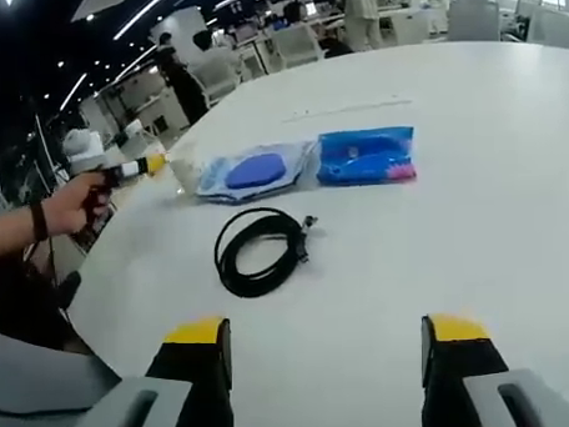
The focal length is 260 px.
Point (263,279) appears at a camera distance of 26.5 cm.
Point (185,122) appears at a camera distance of 396.7 cm.
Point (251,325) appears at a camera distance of 23.9 cm.
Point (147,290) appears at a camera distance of 34.0 cm.
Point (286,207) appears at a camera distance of 34.4 cm.
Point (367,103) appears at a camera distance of 49.0 cm.
